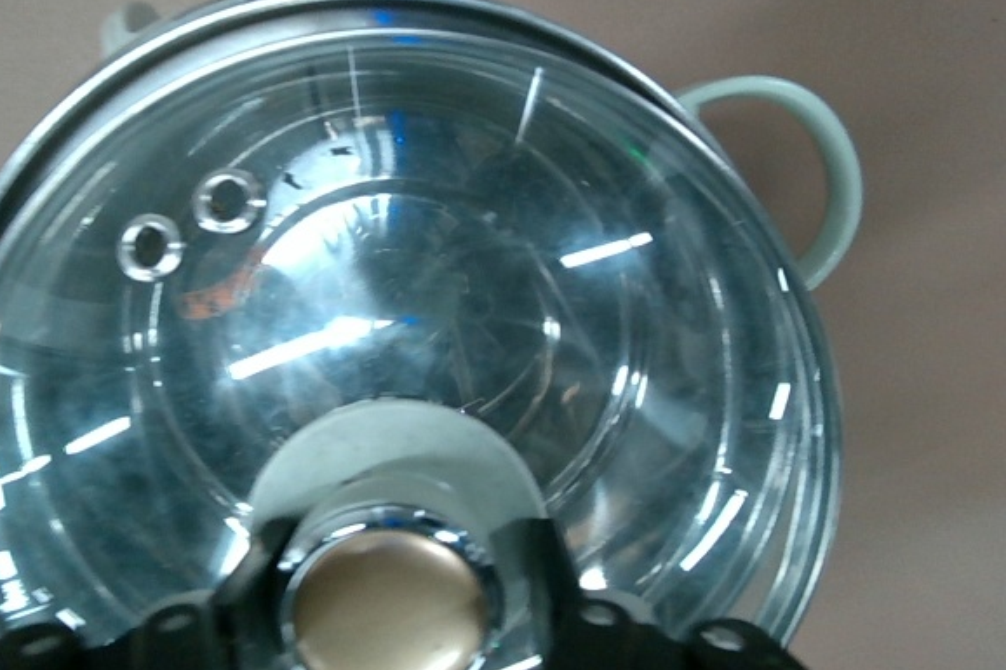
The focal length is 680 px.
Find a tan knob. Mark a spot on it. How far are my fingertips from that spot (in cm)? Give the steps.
Where the fingertips would meet: pixel (412, 553), depth ≈ 16.4 cm
Tan knob: pixel (383, 611), depth ≈ 12.9 cm
Ahead = object depth - fingertip depth = 12.9 - 16.4 = -3.5 cm
Right of the fingertips ≈ -0.3 cm
Down from the fingertips ≈ -0.2 cm
Distance = √(ahead² + right² + down²) = √((-3.5)² + (-0.3)² + (-0.2)²) = 3.5 cm
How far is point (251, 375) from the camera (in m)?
0.19
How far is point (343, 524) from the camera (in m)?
0.13
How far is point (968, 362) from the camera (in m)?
0.34
